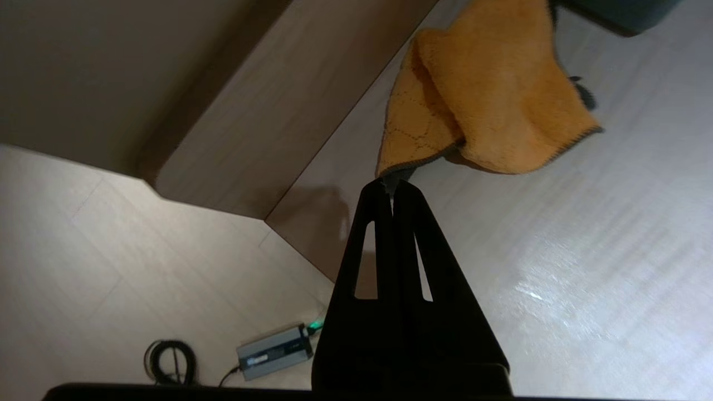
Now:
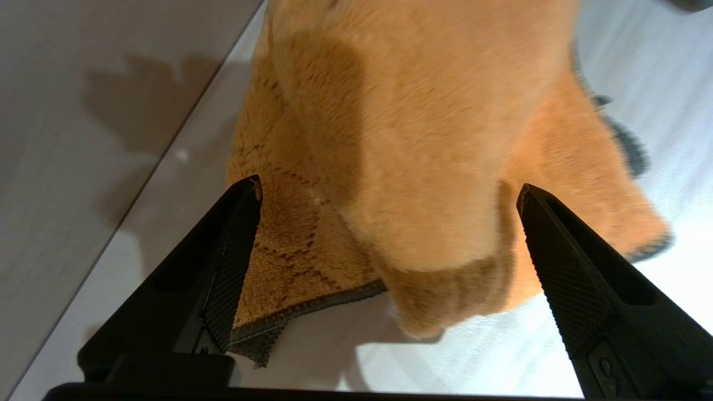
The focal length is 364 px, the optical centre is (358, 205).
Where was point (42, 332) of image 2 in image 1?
[294, 179]
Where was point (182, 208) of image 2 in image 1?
[363, 127]
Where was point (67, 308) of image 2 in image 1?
[306, 168]
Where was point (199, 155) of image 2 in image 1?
[373, 104]
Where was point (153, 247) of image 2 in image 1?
[348, 143]
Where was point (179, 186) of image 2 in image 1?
[363, 117]
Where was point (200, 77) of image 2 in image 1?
[378, 71]
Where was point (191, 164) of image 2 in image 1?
[370, 108]
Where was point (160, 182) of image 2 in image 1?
[355, 115]
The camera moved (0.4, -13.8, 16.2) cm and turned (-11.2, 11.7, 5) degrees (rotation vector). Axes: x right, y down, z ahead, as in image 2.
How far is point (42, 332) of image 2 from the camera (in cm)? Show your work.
In image 1: (294, 179)
Lens distortion: small
Corrected for the turn = (294, 179) rotated by (11.2, -11.7, -5) degrees = (204, 111)
Parallax in y = 111 - 332 = -221 px
Pixels from centre = 111 - 205 = -94 px
Depth = (focal length * move down - pixels from centre * move ahead) / parallax = (364 * (-13.8) - (-94) * 16.2) / (-221) = (-5023.2 - (-1522.8)) / (-221) = -3500.4 / (-221) = 15.8 cm
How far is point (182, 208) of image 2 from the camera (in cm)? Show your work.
In image 1: (363, 127)
Lens distortion: small
Corrected for the turn = (363, 127) rotated by (11.2, -11.7, -5) degrees = (275, 49)
Parallax in y = 49 - 208 = -159 px
Pixels from centre = 49 - 205 = -156 px
Depth = (focal length * move down - pixels from centre * move ahead) / parallax = (364 * (-13.8) - (-156) * 16.2) / (-159) = (-5023.2 - (-2527.2)) / (-159) = -2496 / (-159) = 15.7 cm
